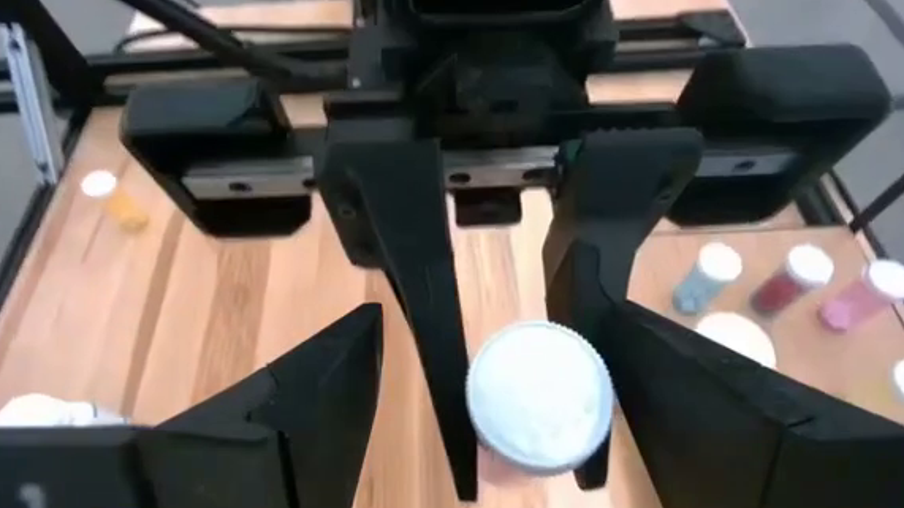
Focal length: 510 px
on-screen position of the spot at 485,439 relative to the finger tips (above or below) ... below
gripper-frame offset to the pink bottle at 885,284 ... 26.1 cm to the right, then 8.3 cm down, then 19.1 cm forward
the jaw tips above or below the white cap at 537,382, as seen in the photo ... above
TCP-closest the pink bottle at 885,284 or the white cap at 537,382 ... the white cap
